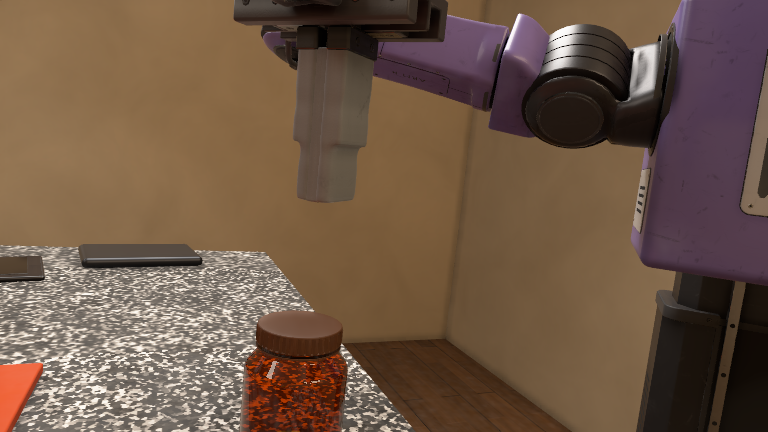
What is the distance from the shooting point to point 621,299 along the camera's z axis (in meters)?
1.84

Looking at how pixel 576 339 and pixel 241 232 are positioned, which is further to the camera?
pixel 241 232

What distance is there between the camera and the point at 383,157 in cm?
264.4

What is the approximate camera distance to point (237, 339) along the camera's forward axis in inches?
23.83

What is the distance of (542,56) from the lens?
0.52 metres

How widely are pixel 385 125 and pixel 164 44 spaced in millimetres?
1061

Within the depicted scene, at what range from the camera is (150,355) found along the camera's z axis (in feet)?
1.76

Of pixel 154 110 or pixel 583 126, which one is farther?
pixel 154 110

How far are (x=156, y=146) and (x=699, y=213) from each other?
2.20m

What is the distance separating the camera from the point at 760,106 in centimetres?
42.7

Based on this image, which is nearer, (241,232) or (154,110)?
(154,110)

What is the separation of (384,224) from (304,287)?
1.699 ft

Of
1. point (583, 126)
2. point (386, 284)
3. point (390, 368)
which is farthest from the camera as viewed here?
point (386, 284)

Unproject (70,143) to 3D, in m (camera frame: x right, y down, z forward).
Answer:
(-1.274, -0.295, 2.114)

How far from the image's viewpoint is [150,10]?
2155mm

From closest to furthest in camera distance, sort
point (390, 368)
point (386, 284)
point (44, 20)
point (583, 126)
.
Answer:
point (583, 126) < point (44, 20) < point (390, 368) < point (386, 284)

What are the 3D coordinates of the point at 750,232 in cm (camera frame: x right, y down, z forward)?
(30.8, 1.4, 43.7)

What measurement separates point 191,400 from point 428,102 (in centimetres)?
239.7

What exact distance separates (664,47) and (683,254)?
0.19 meters

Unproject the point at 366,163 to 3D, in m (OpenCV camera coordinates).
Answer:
(-0.088, -0.264, 2.614)

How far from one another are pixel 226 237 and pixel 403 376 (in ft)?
3.39

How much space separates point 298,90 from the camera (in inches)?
10.09

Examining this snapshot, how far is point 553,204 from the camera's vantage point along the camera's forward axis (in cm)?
218.6
